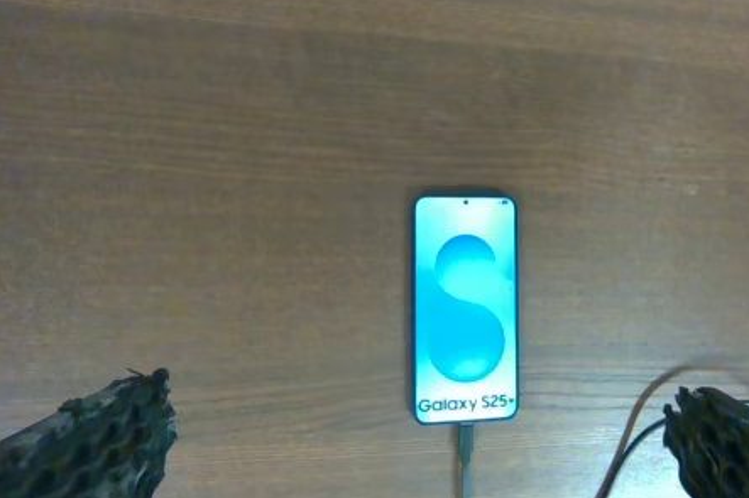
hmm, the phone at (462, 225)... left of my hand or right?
Right.
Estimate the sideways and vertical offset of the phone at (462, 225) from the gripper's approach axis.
0.8 inches to the right / 4.0 inches down.
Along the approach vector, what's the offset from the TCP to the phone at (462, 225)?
10.9 inches.
